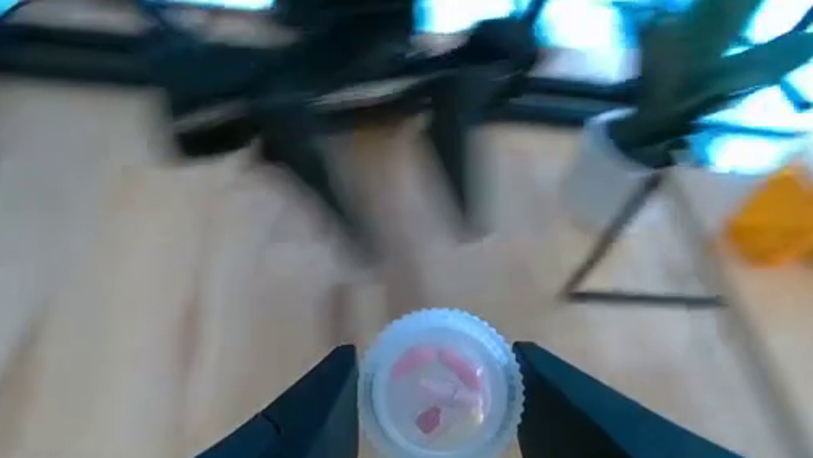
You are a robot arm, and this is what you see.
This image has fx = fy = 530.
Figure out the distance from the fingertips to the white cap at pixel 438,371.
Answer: 1.2 cm
